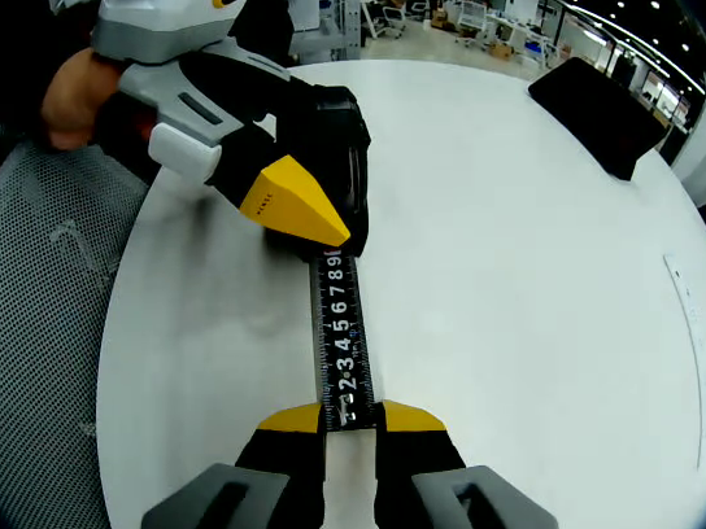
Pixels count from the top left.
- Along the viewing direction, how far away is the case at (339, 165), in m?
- 0.132 m
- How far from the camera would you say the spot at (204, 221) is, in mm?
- 197 mm
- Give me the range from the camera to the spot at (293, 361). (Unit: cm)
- 14.2 cm
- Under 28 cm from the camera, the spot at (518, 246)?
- yes
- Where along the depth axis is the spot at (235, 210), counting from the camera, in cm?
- 20.1 cm
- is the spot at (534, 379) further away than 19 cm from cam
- no
